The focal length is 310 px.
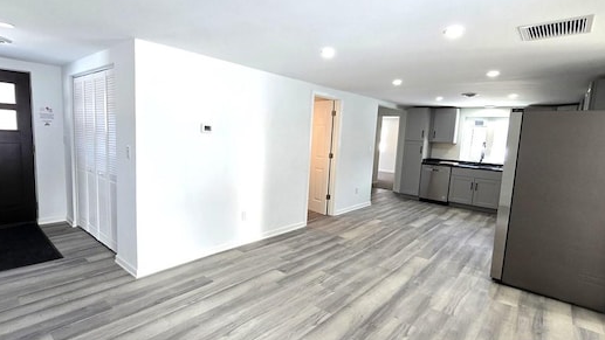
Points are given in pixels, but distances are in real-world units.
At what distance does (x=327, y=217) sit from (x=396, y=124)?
7158mm

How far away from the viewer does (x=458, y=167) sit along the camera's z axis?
7109 millimetres

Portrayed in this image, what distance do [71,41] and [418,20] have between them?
316cm

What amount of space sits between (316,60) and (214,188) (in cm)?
186

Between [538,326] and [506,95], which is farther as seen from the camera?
[506,95]

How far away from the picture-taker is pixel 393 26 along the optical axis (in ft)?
7.30

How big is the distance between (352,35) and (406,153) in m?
5.95

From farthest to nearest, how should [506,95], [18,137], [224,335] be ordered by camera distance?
[506,95], [18,137], [224,335]

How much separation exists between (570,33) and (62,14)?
11.9 feet

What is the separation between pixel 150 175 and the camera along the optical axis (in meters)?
2.99

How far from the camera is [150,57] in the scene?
2870mm

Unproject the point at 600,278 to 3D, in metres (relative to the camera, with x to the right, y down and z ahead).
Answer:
(2.71, 0.99, 2.96)

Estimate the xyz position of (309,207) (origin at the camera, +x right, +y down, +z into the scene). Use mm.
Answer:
(128, 747, 6179)

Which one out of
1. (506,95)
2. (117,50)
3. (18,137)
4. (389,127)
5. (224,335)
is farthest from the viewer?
(389,127)

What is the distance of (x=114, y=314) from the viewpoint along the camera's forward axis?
7.93 feet

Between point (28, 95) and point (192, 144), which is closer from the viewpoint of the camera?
point (192, 144)

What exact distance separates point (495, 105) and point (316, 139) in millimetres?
4050

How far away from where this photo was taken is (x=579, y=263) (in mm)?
3031

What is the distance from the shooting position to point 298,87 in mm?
4606

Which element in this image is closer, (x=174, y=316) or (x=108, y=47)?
(x=174, y=316)

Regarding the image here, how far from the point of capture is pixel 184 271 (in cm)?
321

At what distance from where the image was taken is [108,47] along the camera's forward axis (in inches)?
124

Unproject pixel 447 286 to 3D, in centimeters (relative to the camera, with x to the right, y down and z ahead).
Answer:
(150, 121, 328)
